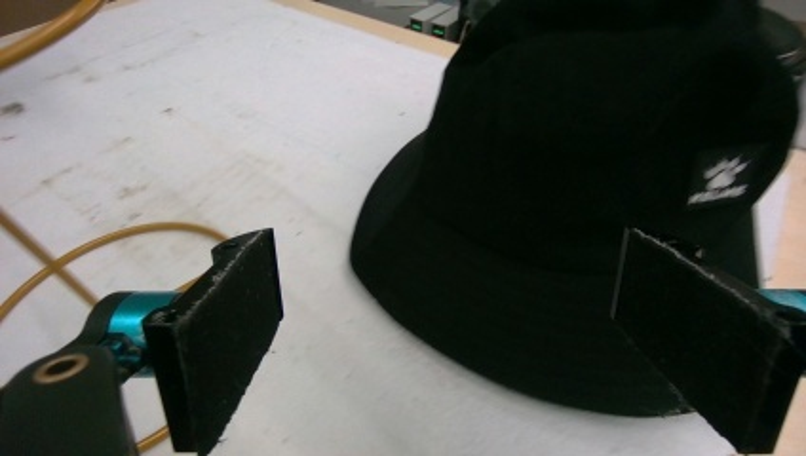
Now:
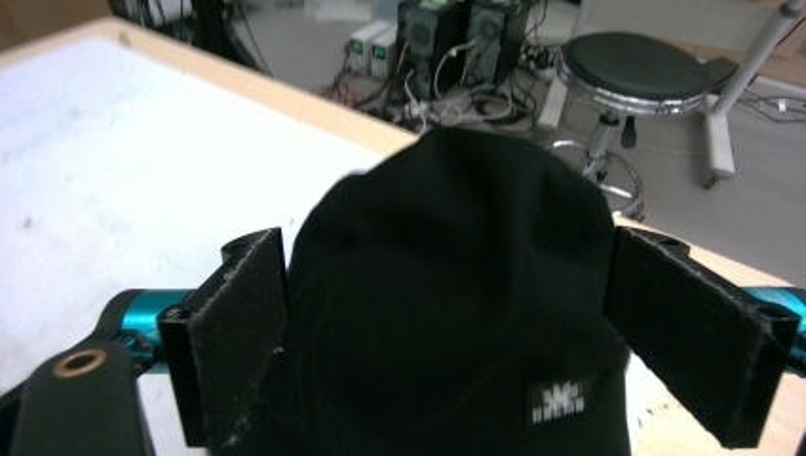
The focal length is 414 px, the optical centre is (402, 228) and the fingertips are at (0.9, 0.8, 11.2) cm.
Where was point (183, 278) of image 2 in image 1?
[308, 152]
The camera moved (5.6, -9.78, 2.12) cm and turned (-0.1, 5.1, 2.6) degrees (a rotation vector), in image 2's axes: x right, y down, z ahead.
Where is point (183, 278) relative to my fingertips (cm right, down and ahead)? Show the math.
Same point in image 1: (308, 152)
Lens distortion: small
Without the rotation = (308, 152) rotated by (0.1, -5.1, -2.6) degrees = (265, 155)
Parallax in y = 155 - 278 = -123 px
Pixels from centre = 155 - 228 = -73 px
Depth = (focal length · move down - pixels from centre · move ahead) / parallax = (414 · (-9.78) - (-73) · 2.12) / (-123) = (-4048.92 - (-154.76)) / (-123) = -3894.16 / (-123) = 31.7 cm
Right of the camera = (x - centre x) · depth / focal length = (183 - 402) · 31.7 / 414 = -16.8 cm
Down from the camera = (y - centre y) · depth / focal length = (278 - 228) · 31.7 / 414 = 3.8 cm
Offset = (right, down, depth) - fingertips = (-16.8, 3.8, 31.7) - (0.9, 0.8, 11.2) = (-17.7, 3.0, 20.5) cm
Between the fingers? no
